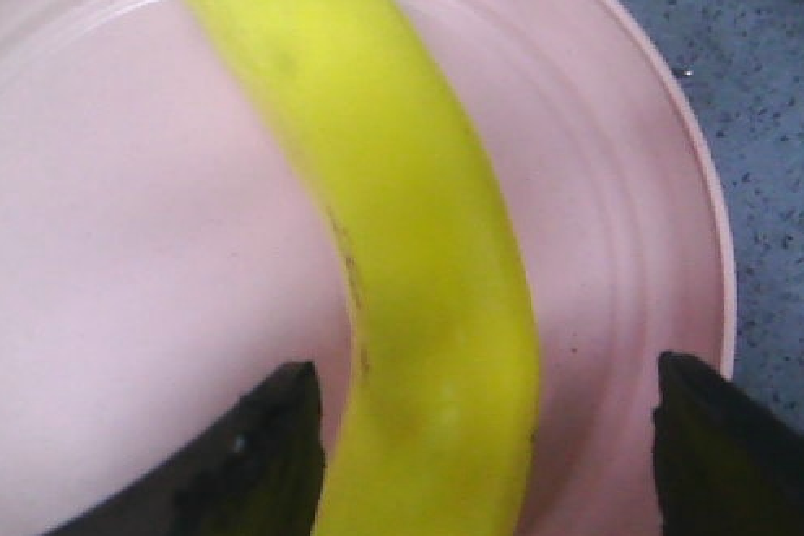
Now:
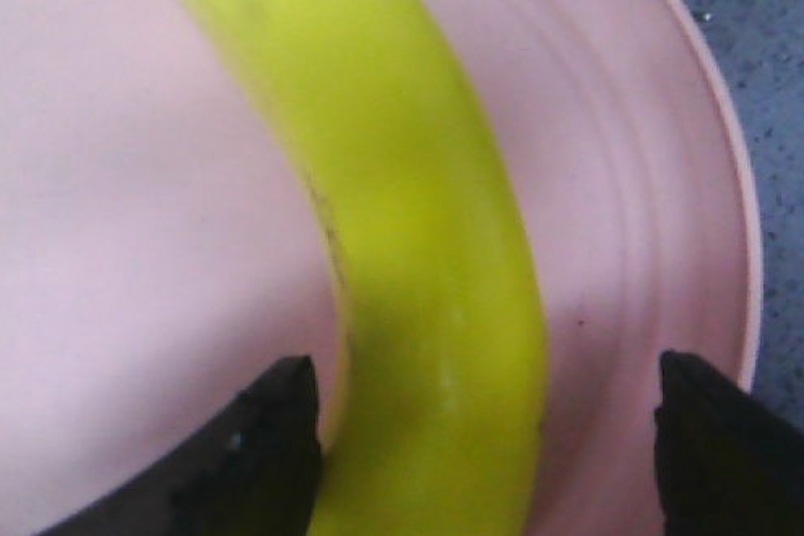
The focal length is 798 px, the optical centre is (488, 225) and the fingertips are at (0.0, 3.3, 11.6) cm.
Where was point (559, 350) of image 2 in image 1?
[553, 371]
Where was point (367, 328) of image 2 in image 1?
[379, 346]
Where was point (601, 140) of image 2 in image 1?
[592, 182]
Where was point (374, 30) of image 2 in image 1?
[390, 83]
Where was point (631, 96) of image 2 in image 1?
[618, 143]
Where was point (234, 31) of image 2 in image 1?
[270, 86]
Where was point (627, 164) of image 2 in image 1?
[616, 204]
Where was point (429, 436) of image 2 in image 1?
[431, 444]
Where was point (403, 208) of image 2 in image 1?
[415, 235]
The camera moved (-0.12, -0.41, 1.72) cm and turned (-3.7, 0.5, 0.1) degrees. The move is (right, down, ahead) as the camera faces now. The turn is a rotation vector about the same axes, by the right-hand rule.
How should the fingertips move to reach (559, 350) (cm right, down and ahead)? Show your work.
Match in image 1: (553, 371)
Lens distortion: small
Without the rotation = (553, 371) rotated by (3.7, -0.5, -0.1) degrees = (546, 318)
Shift in y = 318 - 350 = -32 px
Pixels from centre = 318 - 225 = 93 px
Depth = (focal length * move down - pixels from centre * move ahead) / shift = (798 * (-0.41) - 93 * 1.72) / (-32) = (-327.18 - 159.96) / (-32) = -487.14 / (-32) = 15.2 cm
Right of the camera = (x - centre x) * depth / focal length = (559 - 488) * 15.2 / 798 = 1.4 cm
Down from the camera = (y - centre y) * depth / focal length = (350 - 225) * 15.2 / 798 = 2.4 cm
Offset = (right, down, depth) - fingertips = (1.4, 2.4, 15.2) - (0.0, 3.3, 11.6) = (1.4, -0.9, 3.6) cm
Would the fingertips close on that exact spot? no
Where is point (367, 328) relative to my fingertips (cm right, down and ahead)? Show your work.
Match in image 1: (379, 346)
Lens distortion: small
Without the rotation = (379, 346) rotated by (3.7, -0.5, -0.1) degrees = (373, 294)
Shift in y = 294 - 328 = -34 px
Pixels from centre = 294 - 225 = 69 px
Depth = (focal length * move down - pixels from centre * move ahead) / shift = (798 * (-0.41) - 69 * 1.72) / (-34) = (-327.18 - 118.68) / (-34) = -445.86 / (-34) = 13.1 cm
Right of the camera = (x - centre x) * depth / focal length = (367 - 488) * 13.1 / 798 = -2.0 cm
Down from the camera = (y - centre y) * depth / focal length = (328 - 225) * 13.1 / 798 = 1.7 cm
Offset = (right, down, depth) - fingertips = (-2.0, 1.7, 13.1) - (0.0, 3.3, 11.6) = (-2.0, -1.6, 1.5) cm
Would the fingertips close on that exact spot? no
